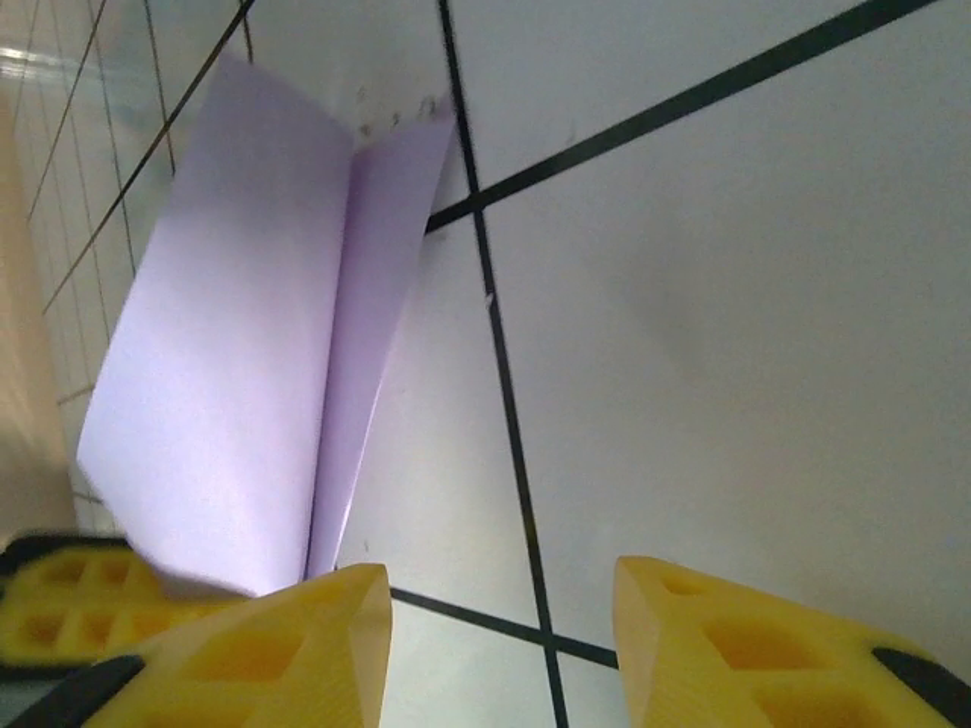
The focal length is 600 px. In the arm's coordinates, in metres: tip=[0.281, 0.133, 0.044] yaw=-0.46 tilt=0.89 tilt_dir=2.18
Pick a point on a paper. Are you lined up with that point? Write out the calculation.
Paper: pixel (201, 451)
Going straight down, the gripper lands at: (627, 534)
Offset right in the image ≈ -0.087 m
Offset up in the image ≈ 0.013 m
Image right, in the arm's axes = (cos(yaw), sin(yaw)) = (cos(-0.46), sin(-0.46)) = (0.896, -0.444)
Image up, in the arm's axes = (-sin(yaw), cos(yaw)) = (0.444, 0.896)
Move = offset right · image right + offset up · image up = -0.087 · (0.896, -0.444) + 0.013 · (0.444, 0.896) = (-0.072, 0.050) m
New position = tip + move = (0.281, 0.133) + (-0.072, 0.050) = (0.209, 0.183) m
Length of the move = √((-0.072)² + 0.050²) = 0.088 m
Lined up (within 0.02 m)? 0.088 ≥ 0.02, so no
